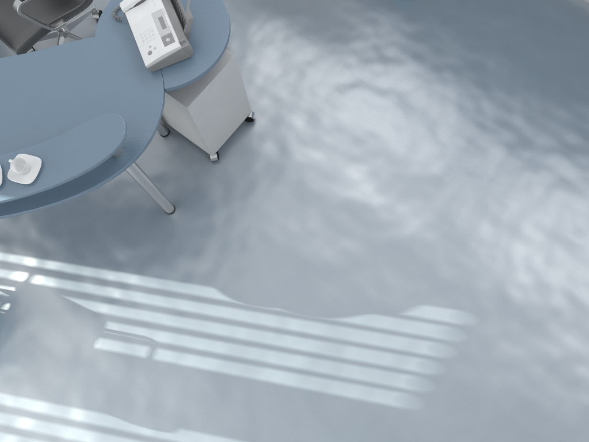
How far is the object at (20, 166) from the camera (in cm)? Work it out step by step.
Edge pixels: (10, 166), (29, 167)
Real size ≈ 7.4 cm
Size in the image = √((29 − 10)² + (167 − 166)²) = 19 px
Focal length ≈ 510 px
Depth = focal length × real size / size in the image = 510 × 7.4 / 19 = 198.6 cm
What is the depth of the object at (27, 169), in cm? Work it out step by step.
Edge pixels: (8, 161), (41, 161)
Real size ≈ 12.9 cm
Size in the image = 41 − 8 = 33 px
Depth = focal length × real size / size in the image = 510 × 12.9 / 33 = 199.4 cm
